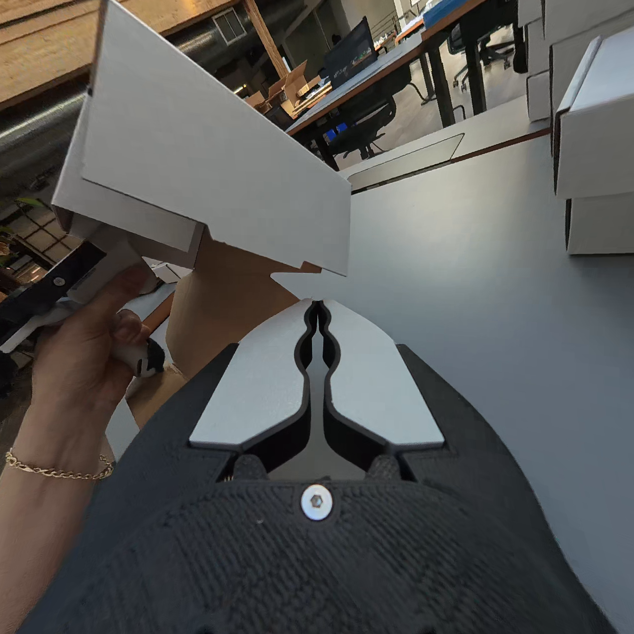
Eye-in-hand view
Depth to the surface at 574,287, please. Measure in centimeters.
19.0 cm or so.
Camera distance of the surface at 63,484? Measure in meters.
The surface at 63,484 sits about 0.200 m away.
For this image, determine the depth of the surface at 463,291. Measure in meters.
0.238 m from the camera.
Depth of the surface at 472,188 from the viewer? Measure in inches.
About 13.3 in.
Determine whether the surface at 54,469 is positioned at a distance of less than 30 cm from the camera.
yes
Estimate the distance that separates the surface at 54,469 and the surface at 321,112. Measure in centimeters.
Roughly 213.6 cm in a straight line.
